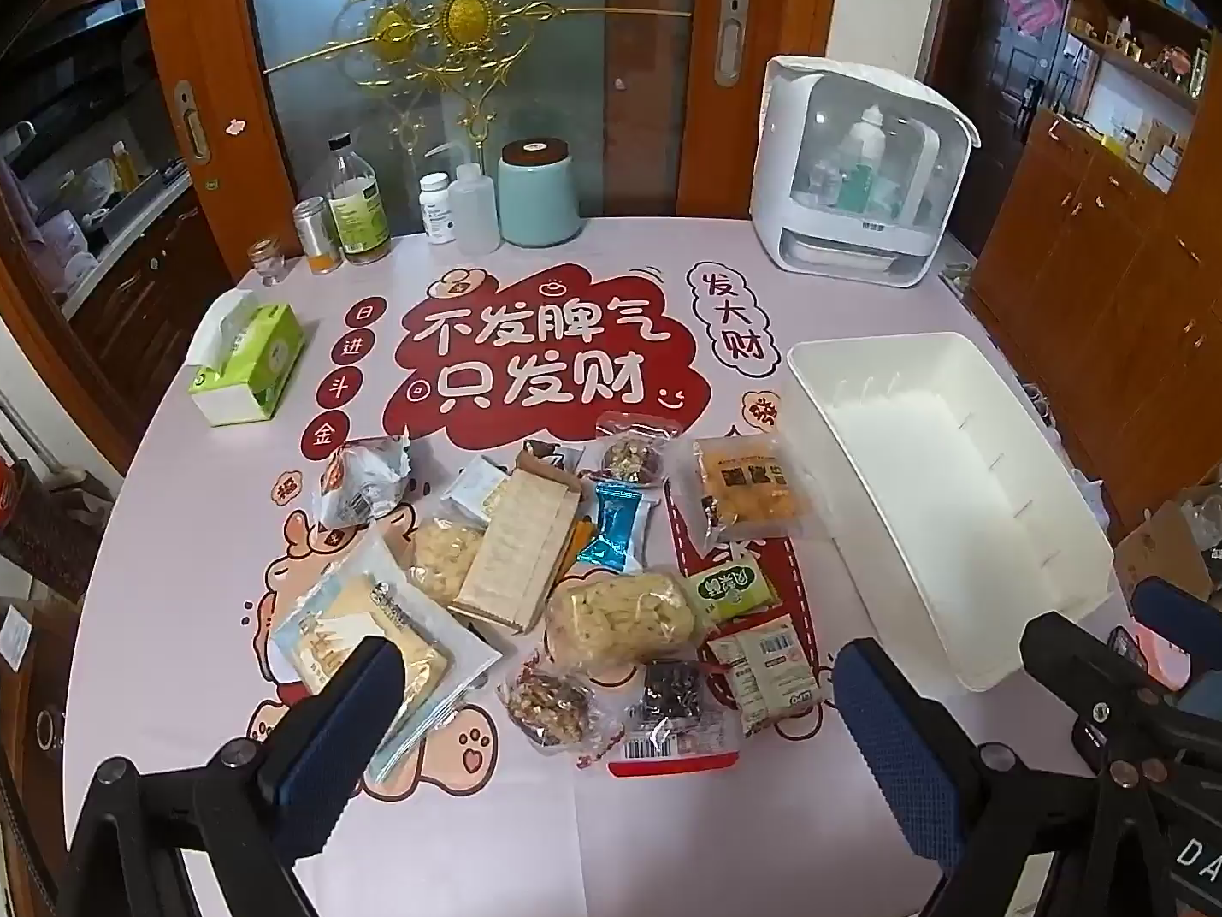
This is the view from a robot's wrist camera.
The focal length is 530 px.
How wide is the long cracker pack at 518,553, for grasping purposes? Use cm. about 6.2 centimetres
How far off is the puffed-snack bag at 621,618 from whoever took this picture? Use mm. about 351 millimetres
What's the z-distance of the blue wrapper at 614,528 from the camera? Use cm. about 40.0 centimetres
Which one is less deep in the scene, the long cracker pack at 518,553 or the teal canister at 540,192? the long cracker pack
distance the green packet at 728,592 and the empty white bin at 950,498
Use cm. about 27.0 centimetres
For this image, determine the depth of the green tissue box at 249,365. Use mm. about 445 millimetres
